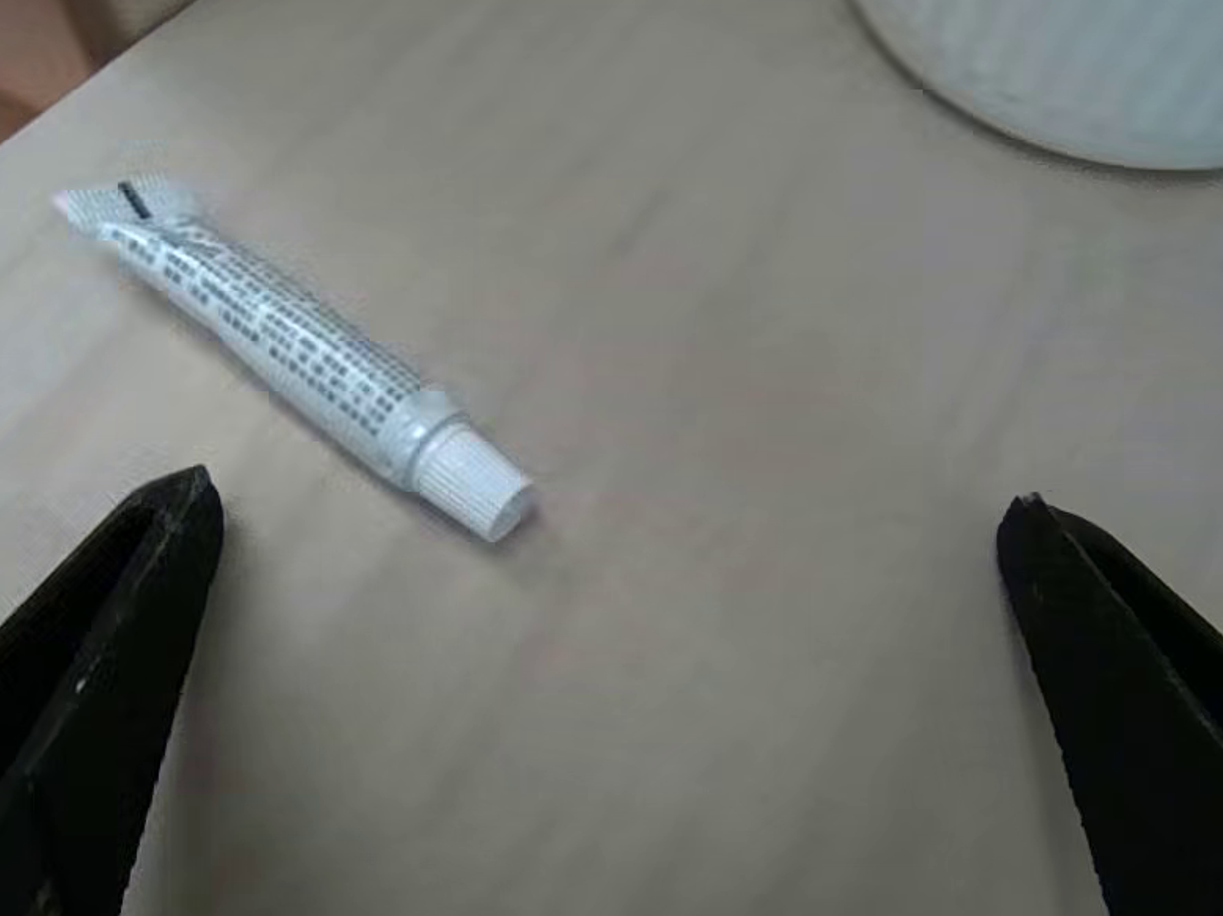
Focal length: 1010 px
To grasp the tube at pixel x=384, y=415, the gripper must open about 1.4 cm.
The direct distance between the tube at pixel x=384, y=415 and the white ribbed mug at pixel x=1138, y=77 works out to 12.6 cm.
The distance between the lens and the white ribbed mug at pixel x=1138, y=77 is 15.3 cm.
